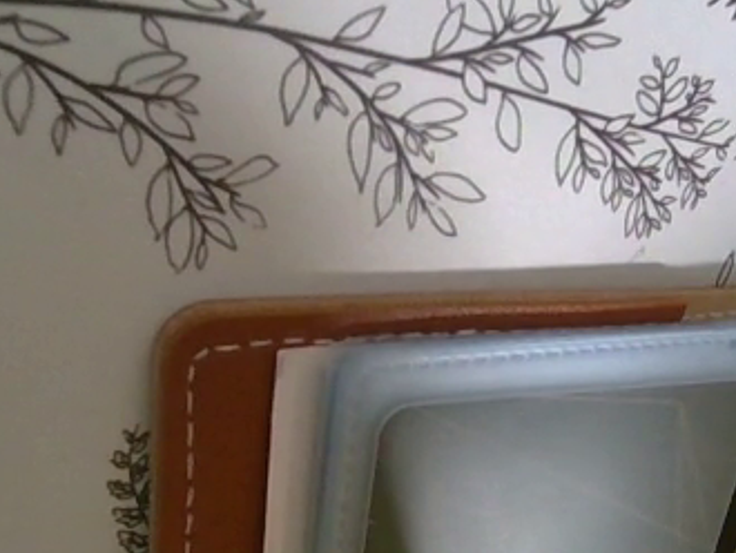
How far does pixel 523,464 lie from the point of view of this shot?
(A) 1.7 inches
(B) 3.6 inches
B

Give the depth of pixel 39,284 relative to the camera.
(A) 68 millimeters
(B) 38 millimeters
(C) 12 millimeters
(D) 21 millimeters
A

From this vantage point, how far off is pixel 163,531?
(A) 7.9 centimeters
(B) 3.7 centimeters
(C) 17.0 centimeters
A

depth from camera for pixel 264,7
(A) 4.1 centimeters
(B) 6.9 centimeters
B

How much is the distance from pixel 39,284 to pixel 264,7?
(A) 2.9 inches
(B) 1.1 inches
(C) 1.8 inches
B

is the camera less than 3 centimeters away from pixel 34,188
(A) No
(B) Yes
A

